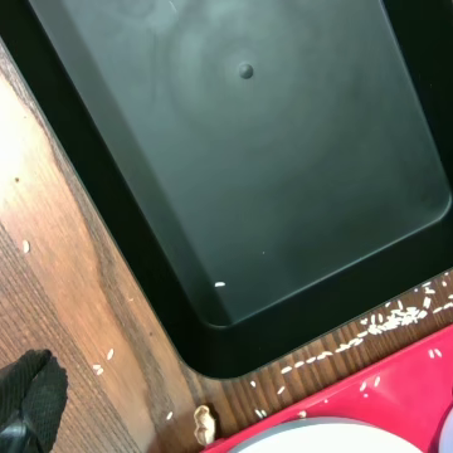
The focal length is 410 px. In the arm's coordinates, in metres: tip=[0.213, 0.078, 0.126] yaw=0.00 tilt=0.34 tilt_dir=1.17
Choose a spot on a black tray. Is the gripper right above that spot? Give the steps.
Black tray: at (274, 127)
Where the gripper would land: (223, 253)
Offset right in the image ≈ 0.028 m
Offset up in the image ≈ 0.069 m
Image right, in the arm's axes = (cos(yaw), sin(yaw)) = (cos(0.00), sin(0.00)) = (1.000, 0.000)
Image up, in the arm's axes = (-sin(yaw), cos(yaw)) = (0.000, 1.000)
Move = offset right × image right + offset up × image up = 0.028 × (1.000, 0.000) + 0.069 × (0.000, 1.000) = (0.028, 0.069) m
New position = tip + move = (0.213, 0.078) + (0.028, 0.069) = (0.241, 0.147) m
Distance to move = √(0.028² + 0.069²) = 0.074 m
Lined up (within 0.02 m)? 0.074 ≥ 0.02, so no
